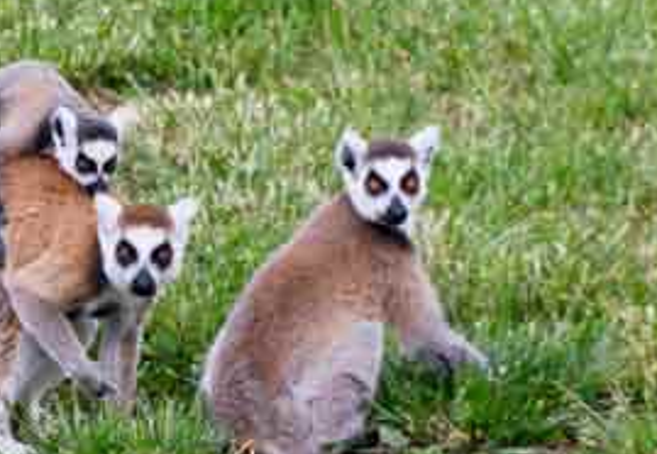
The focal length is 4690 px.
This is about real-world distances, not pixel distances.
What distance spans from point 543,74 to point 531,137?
0.98 meters

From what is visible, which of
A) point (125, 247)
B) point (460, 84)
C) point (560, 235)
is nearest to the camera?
point (125, 247)

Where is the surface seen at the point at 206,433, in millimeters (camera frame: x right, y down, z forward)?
(-284, 481, 10925)

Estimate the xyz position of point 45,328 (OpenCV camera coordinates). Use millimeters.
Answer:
(-683, 244, 11293)

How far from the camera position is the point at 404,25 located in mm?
16398

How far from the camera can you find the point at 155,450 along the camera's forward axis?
424 inches

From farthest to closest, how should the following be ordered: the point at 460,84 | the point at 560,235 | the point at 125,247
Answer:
the point at 460,84, the point at 560,235, the point at 125,247

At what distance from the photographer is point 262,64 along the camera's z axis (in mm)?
16057

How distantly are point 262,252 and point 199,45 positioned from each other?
310 cm

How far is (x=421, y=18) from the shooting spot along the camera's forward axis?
649 inches

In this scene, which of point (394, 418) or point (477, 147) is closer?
point (394, 418)

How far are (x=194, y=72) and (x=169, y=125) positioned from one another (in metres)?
0.87

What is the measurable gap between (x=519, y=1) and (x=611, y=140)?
1.99 m

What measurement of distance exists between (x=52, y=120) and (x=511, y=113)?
3.33 m

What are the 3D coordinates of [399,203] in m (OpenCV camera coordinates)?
(0.18, -0.06, 11.85)

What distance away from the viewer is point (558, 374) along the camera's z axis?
11786mm

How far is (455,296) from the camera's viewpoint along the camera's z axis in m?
12.8

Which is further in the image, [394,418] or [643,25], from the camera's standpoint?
[643,25]

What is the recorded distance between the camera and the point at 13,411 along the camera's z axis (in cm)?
1170

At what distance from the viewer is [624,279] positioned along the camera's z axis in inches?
505

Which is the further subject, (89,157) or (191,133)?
(191,133)

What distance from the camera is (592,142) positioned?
1458 cm

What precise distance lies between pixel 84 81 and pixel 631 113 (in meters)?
1.87
